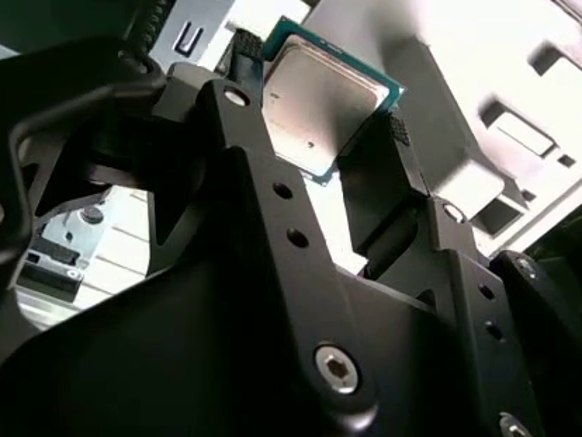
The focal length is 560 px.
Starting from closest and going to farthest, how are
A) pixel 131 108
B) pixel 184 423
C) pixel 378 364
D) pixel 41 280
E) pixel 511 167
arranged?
pixel 184 423 < pixel 378 364 < pixel 131 108 < pixel 41 280 < pixel 511 167

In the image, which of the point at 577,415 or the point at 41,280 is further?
the point at 41,280

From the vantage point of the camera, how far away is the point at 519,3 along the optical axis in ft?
1.12

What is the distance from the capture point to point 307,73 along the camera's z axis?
0.473 ft

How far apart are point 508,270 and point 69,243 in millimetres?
176

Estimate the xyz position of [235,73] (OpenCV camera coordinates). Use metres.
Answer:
(-0.013, -0.034, 0.130)

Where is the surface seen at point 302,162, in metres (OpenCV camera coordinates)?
(0.003, -0.016, 0.163)

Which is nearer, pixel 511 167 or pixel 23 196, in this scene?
pixel 23 196

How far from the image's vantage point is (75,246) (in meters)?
0.23

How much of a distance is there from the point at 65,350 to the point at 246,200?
3.6 centimetres

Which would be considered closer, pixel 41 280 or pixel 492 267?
pixel 492 267

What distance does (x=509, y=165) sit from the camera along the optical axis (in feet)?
1.39

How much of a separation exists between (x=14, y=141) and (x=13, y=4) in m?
0.27

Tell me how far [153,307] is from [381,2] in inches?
12.21

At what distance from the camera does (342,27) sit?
34.6 centimetres

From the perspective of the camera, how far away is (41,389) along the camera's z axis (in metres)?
0.06

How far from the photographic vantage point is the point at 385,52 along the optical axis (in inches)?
14.10

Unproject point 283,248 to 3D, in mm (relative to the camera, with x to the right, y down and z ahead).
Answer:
(-1, 4, 81)

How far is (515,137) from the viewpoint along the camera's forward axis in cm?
39.4

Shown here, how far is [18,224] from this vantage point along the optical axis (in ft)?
0.22

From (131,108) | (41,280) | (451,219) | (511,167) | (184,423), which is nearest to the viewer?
(184,423)

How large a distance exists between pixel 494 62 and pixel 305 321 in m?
0.34

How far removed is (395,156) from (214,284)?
78mm
